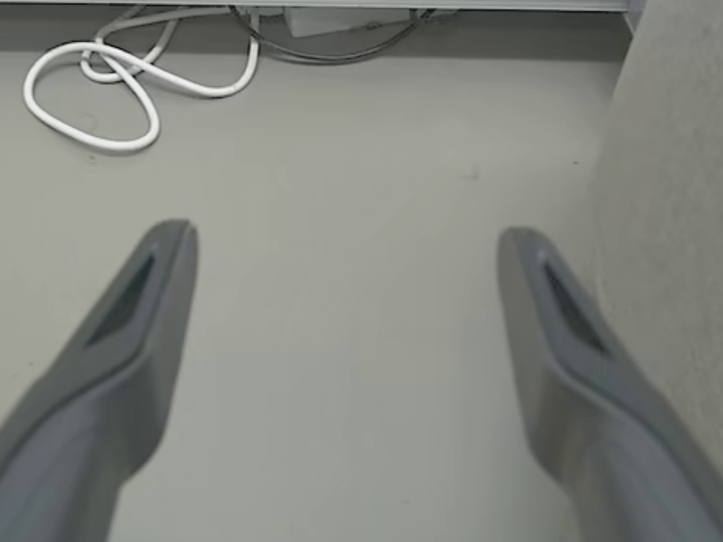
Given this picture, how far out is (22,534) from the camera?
0.215 ft

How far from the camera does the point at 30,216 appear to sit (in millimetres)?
530

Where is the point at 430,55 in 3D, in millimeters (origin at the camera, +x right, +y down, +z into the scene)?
(58, -187, 653)

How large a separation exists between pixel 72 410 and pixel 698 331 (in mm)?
187

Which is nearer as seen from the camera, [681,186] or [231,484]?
[681,186]

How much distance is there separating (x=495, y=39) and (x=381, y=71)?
0.112 meters

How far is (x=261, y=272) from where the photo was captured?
1.639ft

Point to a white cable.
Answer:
[125,89]

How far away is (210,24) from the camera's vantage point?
0.679 metres

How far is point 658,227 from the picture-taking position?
257mm

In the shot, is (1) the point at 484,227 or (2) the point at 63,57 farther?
(2) the point at 63,57

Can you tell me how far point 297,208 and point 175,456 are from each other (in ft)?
0.635

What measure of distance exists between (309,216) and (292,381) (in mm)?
132

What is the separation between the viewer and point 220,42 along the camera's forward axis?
66.1 cm

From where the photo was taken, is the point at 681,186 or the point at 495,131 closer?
the point at 681,186

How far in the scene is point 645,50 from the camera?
0.959 feet

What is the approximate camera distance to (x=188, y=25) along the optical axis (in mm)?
680

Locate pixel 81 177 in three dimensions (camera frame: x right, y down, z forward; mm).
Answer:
(-207, -69, 556)
